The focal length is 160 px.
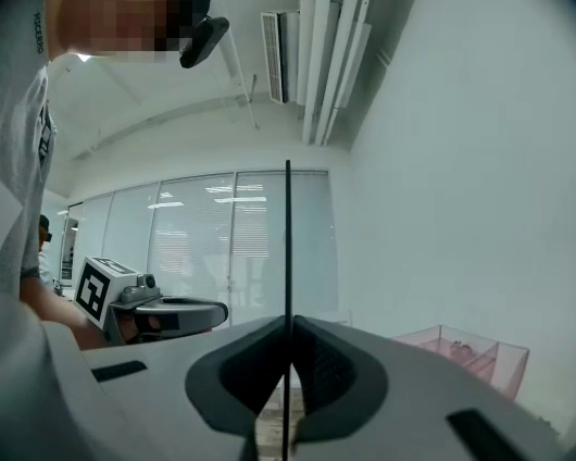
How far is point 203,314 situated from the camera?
149mm

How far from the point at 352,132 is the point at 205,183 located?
185.3cm

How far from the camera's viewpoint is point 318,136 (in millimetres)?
1767

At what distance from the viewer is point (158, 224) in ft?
5.451

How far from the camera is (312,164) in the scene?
1.825 m

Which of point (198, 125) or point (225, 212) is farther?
point (198, 125)

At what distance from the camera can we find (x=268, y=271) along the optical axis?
1525mm

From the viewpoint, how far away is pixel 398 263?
36.53 inches

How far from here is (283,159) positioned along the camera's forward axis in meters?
1.849

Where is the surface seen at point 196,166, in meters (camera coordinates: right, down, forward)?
(-1.152, -0.807, 1.844)

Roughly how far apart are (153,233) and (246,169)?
4.408 ft

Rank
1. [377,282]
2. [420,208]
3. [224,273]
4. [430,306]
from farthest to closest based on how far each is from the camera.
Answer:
[224,273]
[377,282]
[420,208]
[430,306]

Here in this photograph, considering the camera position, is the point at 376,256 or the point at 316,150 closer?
the point at 376,256

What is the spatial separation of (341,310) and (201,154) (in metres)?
2.426

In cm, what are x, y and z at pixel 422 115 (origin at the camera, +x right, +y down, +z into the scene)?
(74.5, -65.1, 65.4)

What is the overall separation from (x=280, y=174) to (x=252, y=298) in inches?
52.84

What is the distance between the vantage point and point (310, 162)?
1.834m

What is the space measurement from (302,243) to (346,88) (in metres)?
1.550

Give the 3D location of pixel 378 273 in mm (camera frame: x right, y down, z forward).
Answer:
(700, 328, 1142)

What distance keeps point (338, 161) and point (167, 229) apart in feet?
7.044

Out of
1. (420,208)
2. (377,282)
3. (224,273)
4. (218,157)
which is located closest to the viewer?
(420,208)

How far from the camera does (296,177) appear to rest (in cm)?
178.8
